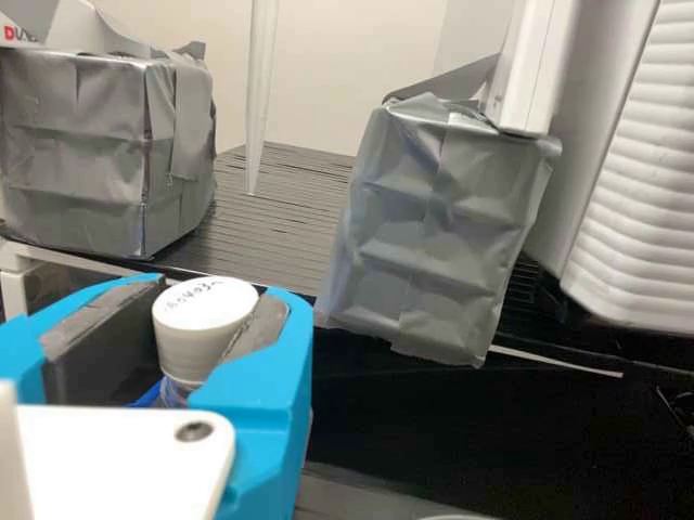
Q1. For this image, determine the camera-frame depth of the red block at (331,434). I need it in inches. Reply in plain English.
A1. This image doesn't seem to have a red block in it.

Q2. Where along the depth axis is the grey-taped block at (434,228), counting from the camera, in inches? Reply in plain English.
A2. The grey-taped block at (434,228) has a depth from the camera of 9.0 inches.

